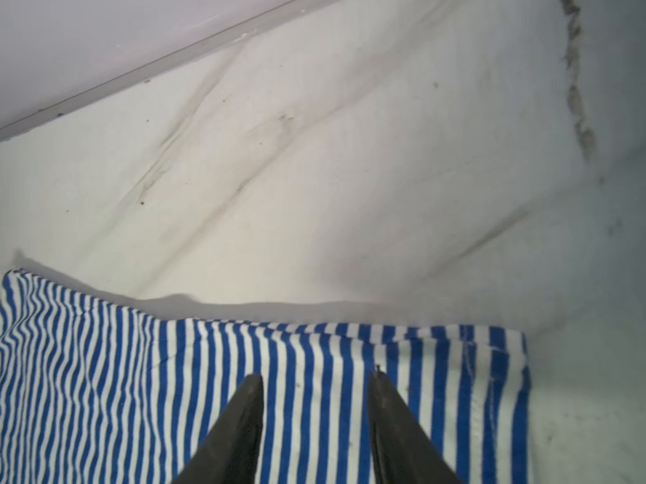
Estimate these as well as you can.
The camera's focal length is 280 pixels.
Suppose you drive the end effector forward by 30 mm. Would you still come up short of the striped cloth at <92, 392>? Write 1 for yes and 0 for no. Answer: 1
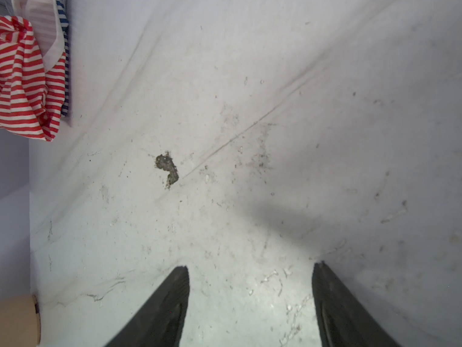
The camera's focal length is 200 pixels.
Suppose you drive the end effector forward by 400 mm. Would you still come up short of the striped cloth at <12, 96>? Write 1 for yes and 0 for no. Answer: 0
